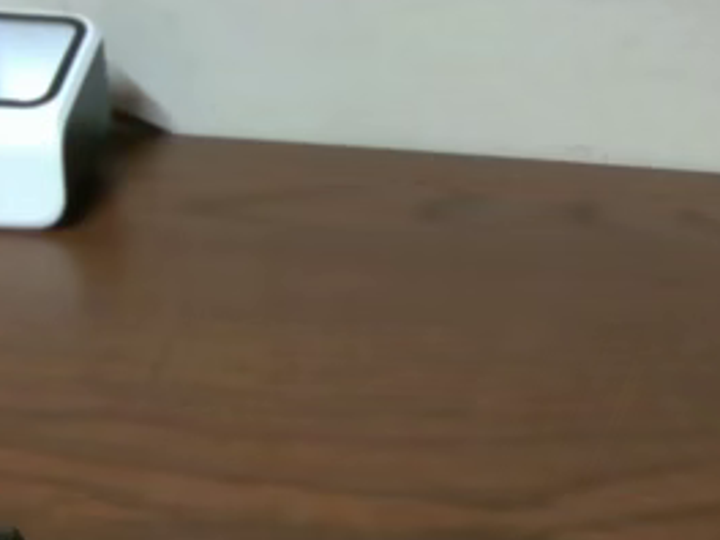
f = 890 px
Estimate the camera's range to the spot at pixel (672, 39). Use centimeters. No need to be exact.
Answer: 57 cm
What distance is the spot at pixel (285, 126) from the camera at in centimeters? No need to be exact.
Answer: 63 cm
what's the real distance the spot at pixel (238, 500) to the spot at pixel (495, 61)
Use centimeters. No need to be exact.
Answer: 36 cm
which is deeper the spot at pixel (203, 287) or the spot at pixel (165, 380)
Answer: The spot at pixel (203, 287)
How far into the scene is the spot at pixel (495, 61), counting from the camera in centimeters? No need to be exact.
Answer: 59 cm
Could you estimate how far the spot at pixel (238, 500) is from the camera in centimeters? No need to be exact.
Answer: 34 cm
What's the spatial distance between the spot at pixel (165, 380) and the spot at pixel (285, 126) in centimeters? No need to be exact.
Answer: 27 cm
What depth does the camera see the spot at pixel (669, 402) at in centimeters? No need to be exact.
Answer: 38 cm
